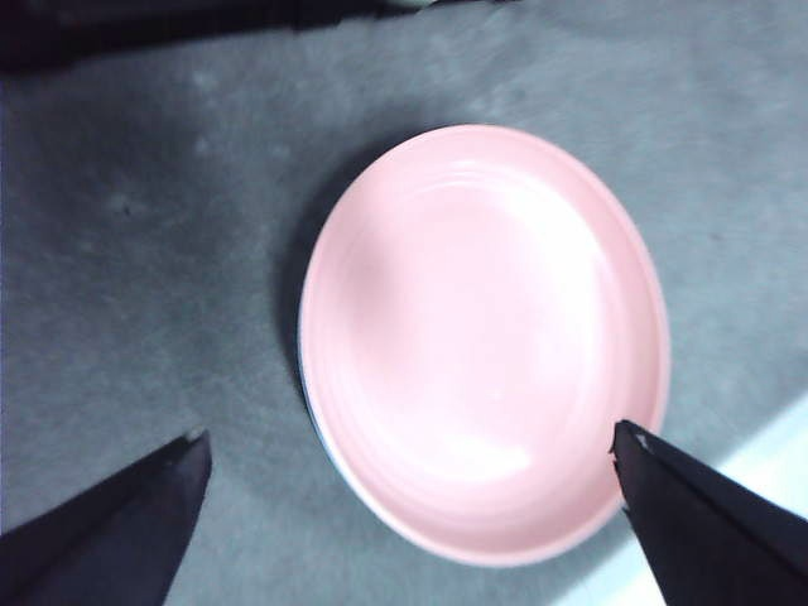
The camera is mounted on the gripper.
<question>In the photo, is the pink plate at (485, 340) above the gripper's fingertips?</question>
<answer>Yes.</answer>
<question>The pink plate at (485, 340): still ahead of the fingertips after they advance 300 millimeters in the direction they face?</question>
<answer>No.</answer>
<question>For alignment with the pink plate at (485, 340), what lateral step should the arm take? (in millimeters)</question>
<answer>My estimate is 35 millimeters to the right.</answer>
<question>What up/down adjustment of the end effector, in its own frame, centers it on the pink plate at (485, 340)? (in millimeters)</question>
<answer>The gripper should go 48 millimeters down.</answer>
